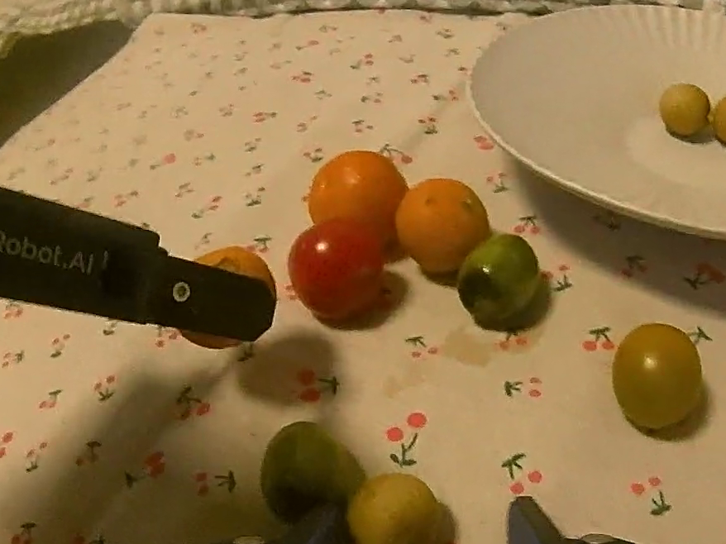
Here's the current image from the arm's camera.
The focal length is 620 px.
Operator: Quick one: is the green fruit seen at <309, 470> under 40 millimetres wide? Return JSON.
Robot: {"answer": true}
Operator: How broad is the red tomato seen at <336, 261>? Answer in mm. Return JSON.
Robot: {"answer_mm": 35}
